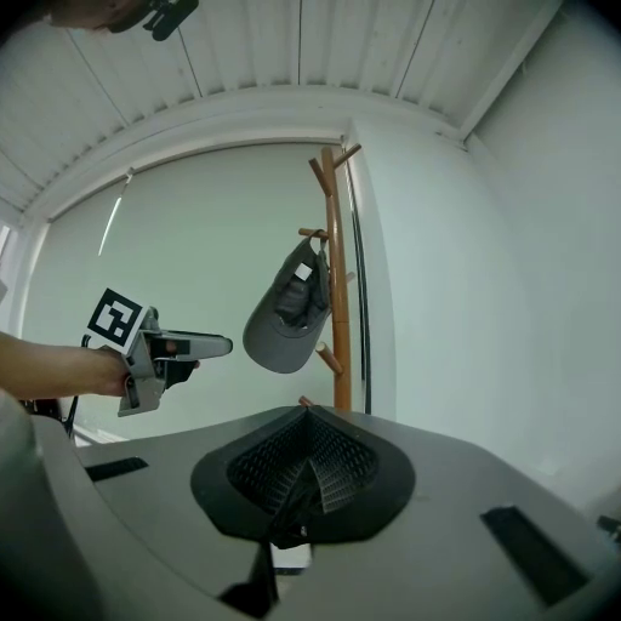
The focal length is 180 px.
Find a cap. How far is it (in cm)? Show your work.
Pixel: (289, 323)
Opposite edges: (261, 366), (327, 260)
Size in the image = sqrt((327 - 261)^2 + (366 - 260)^2) = 125 px
Real size ≈ 24.0 cm
Distance = focal length * real size / size in the image = 180 * 24.0 / 125 = 34.6 cm
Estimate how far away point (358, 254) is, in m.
0.874
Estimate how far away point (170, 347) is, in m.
0.207
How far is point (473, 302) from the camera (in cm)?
65.9
